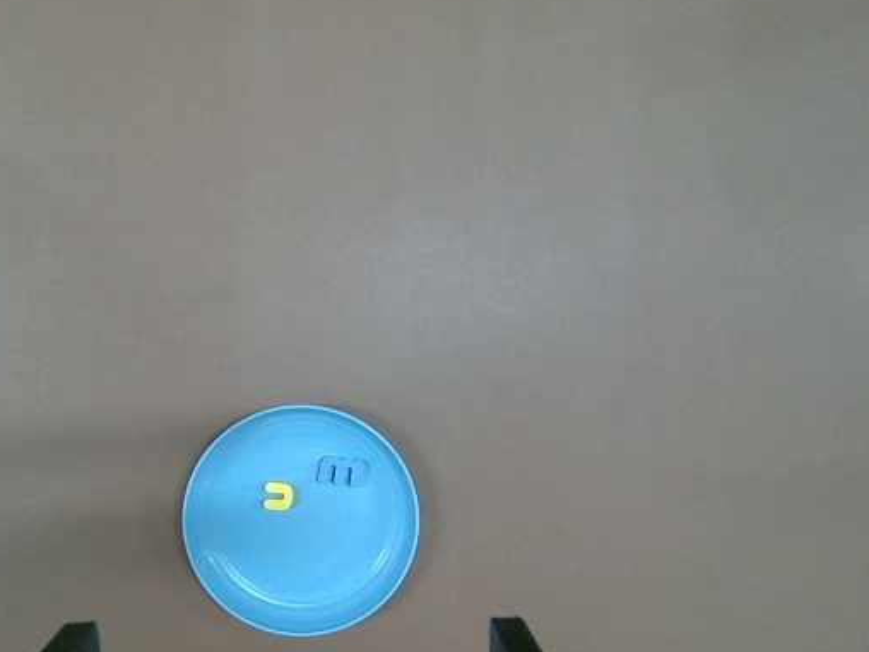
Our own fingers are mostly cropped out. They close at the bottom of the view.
> Straight-line distance, gripper fingertips to the blue plate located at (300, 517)?
41 centimeters
